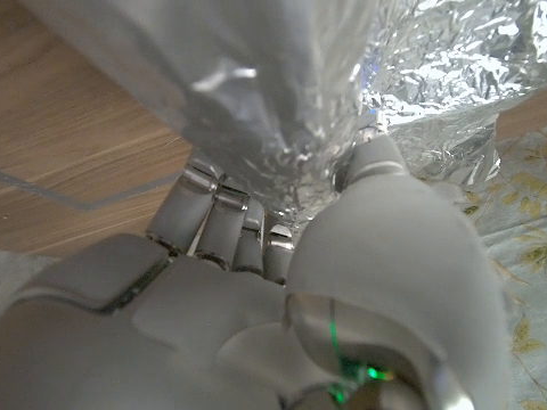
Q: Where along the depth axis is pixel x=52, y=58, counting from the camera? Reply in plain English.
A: Its depth is about 0.194 m.
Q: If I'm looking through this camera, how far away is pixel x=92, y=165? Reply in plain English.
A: 0.312 m from the camera.
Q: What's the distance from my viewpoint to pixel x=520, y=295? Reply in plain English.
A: The depth is 0.409 m.
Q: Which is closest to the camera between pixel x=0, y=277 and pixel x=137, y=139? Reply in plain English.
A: The closer one is pixel x=137, y=139.
